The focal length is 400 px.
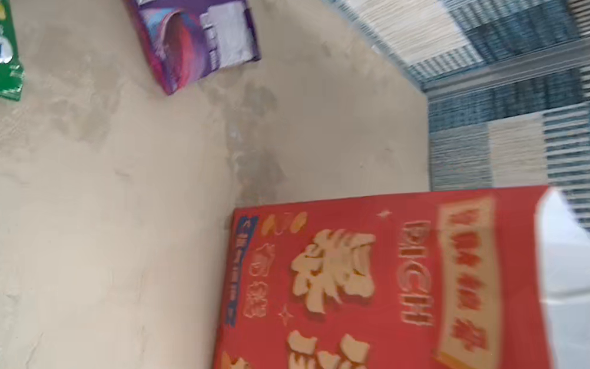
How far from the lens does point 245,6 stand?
1.388 ft

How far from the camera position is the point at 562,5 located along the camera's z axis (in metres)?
0.696

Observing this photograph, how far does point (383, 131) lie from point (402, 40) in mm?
180

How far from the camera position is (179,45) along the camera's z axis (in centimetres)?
34.2

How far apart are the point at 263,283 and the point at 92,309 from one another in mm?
138

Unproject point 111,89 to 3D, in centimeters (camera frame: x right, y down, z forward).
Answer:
(-15.8, -7.6, 31.4)

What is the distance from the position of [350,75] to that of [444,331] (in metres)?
0.468

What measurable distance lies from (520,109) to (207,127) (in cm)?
67.7

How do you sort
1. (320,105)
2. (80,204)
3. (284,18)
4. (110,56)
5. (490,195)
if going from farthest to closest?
(320,105) → (284,18) → (110,56) → (80,204) → (490,195)

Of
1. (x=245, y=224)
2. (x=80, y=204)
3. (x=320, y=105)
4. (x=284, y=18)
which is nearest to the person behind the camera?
(x=80, y=204)

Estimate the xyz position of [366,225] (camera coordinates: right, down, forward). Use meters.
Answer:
(0.047, 0.026, 0.291)

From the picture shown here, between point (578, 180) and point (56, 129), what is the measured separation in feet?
2.653

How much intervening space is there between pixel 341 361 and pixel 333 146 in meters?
0.348

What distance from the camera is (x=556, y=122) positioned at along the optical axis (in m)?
0.796

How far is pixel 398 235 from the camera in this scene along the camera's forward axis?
0.891ft

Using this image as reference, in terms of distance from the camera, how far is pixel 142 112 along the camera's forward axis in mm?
336

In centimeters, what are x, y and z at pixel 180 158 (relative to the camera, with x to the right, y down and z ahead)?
(-11.2, -2.3, 36.5)

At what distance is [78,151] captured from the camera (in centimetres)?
28.6

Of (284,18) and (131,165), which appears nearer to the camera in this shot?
(131,165)

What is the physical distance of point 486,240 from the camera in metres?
0.235

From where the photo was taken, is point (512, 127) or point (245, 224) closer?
point (245, 224)

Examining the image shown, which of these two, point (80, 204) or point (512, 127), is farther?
point (512, 127)

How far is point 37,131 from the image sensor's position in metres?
0.263
